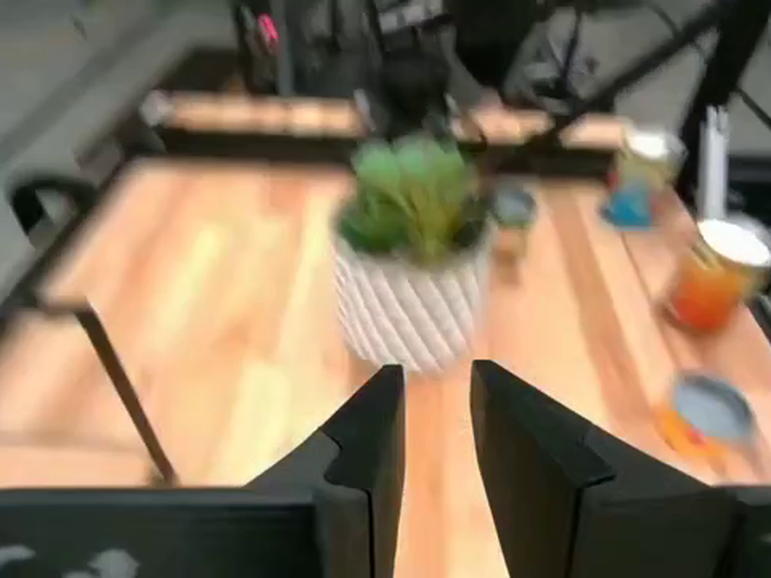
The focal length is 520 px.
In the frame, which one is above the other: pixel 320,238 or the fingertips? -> pixel 320,238
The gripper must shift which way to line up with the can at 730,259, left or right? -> right
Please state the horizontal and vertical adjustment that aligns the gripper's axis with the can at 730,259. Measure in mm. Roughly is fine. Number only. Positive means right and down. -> [279, 65]
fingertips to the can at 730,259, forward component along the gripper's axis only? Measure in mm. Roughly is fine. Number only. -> 325
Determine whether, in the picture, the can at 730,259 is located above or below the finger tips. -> above
